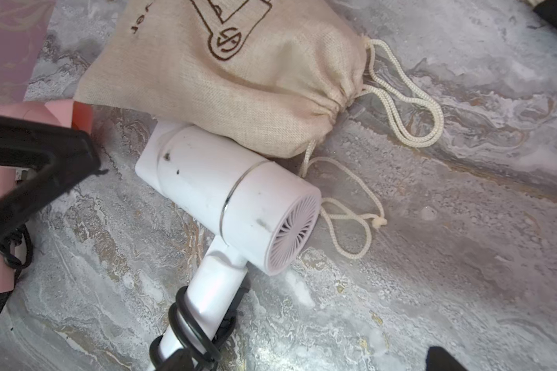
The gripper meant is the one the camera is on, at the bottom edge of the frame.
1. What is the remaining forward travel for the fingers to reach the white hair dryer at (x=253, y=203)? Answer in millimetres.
~86 mm
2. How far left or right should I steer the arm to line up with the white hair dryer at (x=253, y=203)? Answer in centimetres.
3.3 cm to the left
